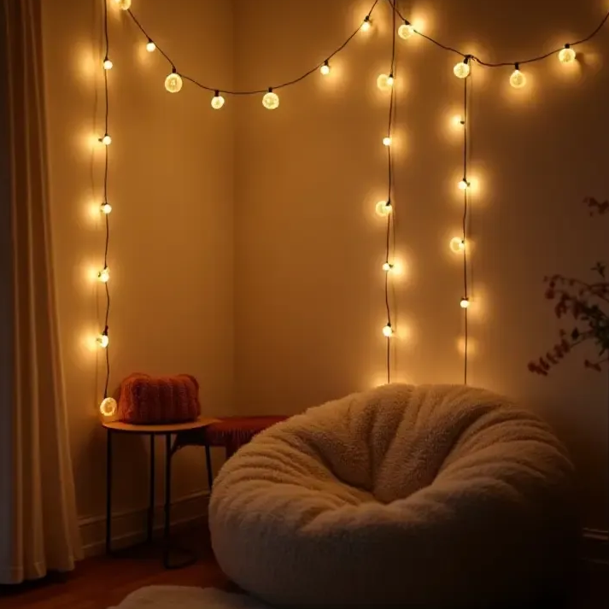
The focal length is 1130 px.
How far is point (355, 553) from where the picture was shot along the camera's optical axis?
3207mm

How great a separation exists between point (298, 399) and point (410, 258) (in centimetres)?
79

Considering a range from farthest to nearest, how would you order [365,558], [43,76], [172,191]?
[172,191] → [43,76] → [365,558]

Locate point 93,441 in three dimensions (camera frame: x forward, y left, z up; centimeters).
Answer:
(418, 79, -51)

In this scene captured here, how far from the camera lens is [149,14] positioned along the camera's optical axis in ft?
14.5

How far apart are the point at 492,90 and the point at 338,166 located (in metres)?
0.72

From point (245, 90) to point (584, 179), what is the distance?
5.18 feet

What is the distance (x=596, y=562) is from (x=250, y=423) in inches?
52.2

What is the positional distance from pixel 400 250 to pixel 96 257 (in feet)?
3.81

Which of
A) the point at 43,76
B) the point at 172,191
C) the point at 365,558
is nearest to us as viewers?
the point at 365,558

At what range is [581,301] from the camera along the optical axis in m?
3.29

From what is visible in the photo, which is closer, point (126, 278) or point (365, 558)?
point (365, 558)

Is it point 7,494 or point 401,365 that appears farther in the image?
point 401,365

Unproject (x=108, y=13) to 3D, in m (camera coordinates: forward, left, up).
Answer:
(4.22, 0.74, 1.09)

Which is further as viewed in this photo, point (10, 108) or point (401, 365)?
point (401, 365)

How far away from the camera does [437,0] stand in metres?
4.25

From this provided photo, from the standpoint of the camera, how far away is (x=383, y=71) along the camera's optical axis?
4410mm

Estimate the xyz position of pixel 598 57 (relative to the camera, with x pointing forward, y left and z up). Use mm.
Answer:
(3888, -1003, 843)

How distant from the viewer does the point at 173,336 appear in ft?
14.9

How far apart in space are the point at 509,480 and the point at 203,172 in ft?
6.56

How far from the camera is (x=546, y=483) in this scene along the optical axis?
11.2 ft

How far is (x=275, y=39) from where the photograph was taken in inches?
186

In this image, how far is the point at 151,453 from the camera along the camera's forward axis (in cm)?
424
